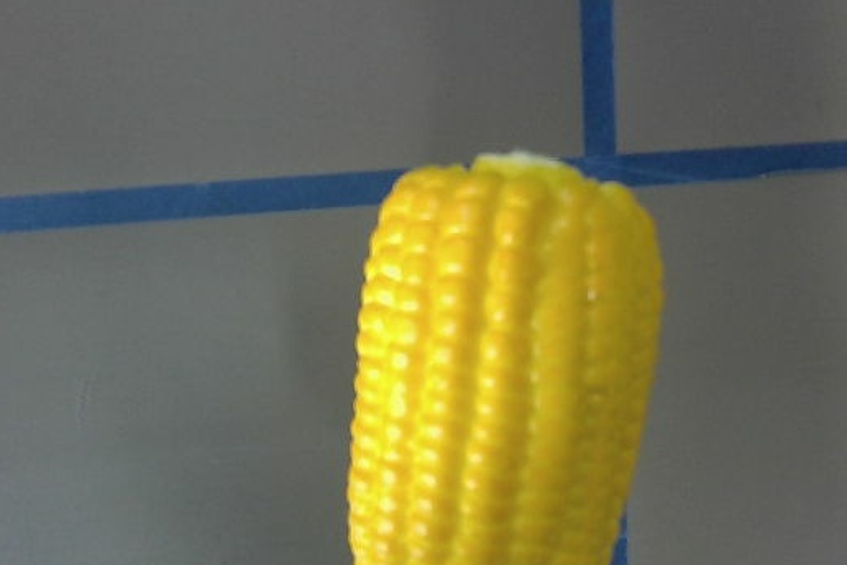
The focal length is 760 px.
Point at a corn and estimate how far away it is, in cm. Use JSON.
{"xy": [511, 301], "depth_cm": 11.5}
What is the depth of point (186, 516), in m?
0.233
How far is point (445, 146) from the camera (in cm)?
22.2
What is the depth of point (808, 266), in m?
0.240
